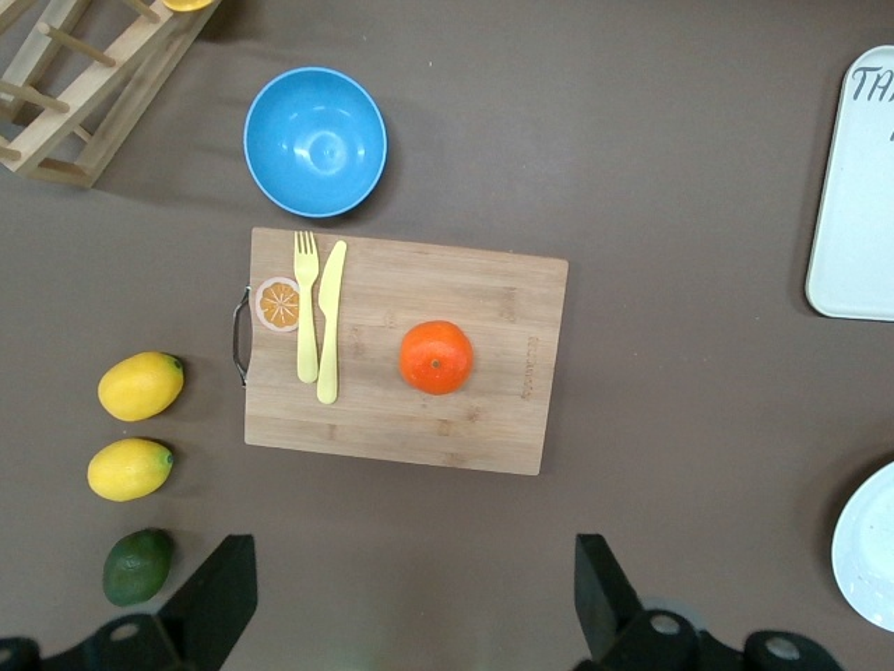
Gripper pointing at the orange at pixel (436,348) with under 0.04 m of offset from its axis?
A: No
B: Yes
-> B
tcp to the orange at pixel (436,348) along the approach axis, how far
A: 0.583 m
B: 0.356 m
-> B
